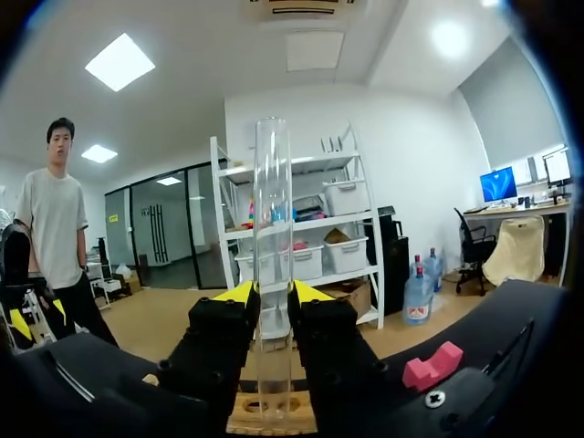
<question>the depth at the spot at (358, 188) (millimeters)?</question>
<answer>1283 millimeters from the camera.</answer>
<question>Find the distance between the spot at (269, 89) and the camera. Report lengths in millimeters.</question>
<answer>The camera is 1898 millimeters from the spot at (269, 89).</answer>
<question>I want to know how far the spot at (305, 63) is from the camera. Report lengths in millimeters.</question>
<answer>The spot at (305, 63) sits about 1525 millimeters away.</answer>
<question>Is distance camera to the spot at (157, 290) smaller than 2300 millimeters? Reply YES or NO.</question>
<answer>NO</answer>
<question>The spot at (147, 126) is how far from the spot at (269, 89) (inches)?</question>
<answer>Straight line: 76.1 inches.</answer>
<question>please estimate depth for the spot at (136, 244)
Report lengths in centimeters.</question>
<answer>Somewhere near 338.4 centimeters.</answer>
